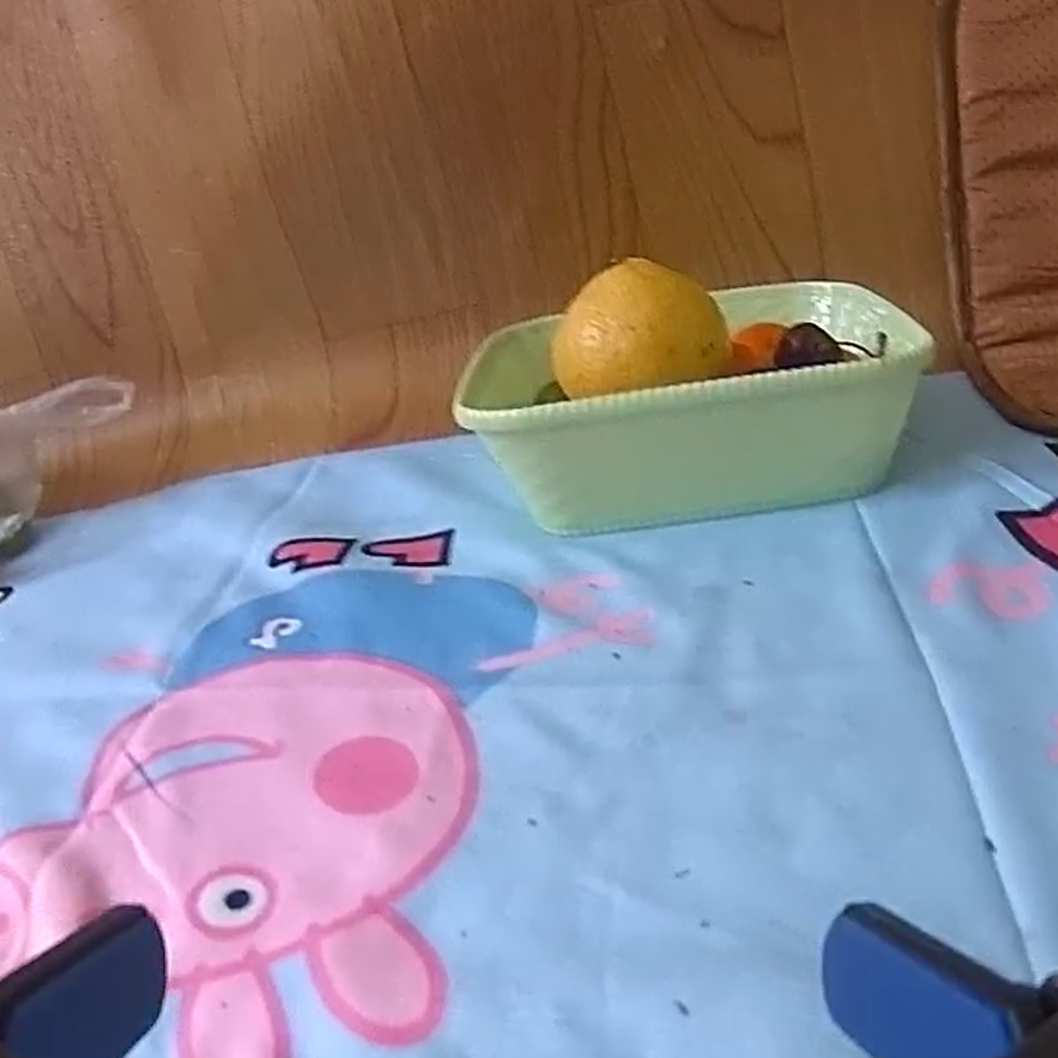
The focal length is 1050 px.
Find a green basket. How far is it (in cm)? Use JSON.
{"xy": [775, 437], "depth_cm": 33.5}
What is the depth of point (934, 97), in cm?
42.5
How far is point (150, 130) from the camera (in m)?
0.472
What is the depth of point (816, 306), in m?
0.441
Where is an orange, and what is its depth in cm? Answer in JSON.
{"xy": [641, 323], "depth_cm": 34.7}
